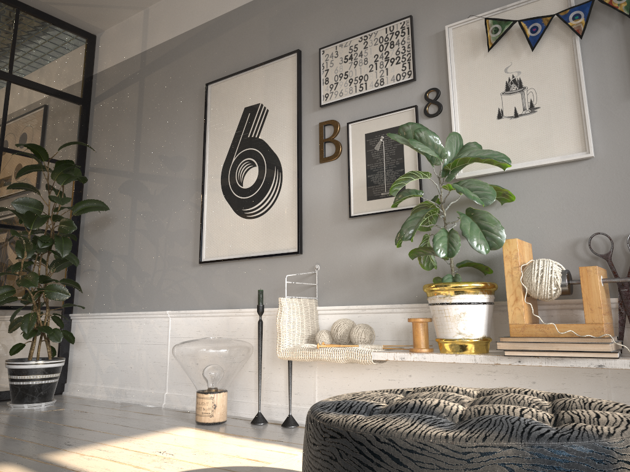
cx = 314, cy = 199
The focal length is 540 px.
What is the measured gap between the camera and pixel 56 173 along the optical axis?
3765 mm

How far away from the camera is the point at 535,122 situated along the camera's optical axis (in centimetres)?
237

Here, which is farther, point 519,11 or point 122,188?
point 122,188

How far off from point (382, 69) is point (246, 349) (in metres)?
1.65

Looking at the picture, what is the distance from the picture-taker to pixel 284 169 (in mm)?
3185

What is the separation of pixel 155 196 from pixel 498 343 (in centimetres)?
268

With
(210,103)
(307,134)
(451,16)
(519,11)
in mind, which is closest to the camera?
(519,11)

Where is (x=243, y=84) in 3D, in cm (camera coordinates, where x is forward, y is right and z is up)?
(352, -46, 74)

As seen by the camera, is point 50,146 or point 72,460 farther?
point 50,146

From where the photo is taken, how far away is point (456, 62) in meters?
2.65

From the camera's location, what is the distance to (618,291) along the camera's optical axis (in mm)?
2065

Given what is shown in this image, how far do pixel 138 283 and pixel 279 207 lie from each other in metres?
1.36

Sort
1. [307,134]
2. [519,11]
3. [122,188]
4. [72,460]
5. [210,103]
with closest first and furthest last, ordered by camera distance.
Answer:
[72,460]
[519,11]
[307,134]
[210,103]
[122,188]

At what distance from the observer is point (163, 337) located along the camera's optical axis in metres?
3.59

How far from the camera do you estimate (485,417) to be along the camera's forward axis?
0.96m

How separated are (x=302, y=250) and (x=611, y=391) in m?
1.60

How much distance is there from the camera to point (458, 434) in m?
0.89

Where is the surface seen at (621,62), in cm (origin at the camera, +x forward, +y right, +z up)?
(223, 125, 56)

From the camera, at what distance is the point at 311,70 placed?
3.23m

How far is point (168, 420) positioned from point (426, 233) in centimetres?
173

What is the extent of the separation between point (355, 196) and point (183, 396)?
169 centimetres

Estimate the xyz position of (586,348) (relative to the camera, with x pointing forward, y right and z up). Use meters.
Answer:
(1.85, 0.92, -0.51)

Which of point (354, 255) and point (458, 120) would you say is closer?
point (458, 120)
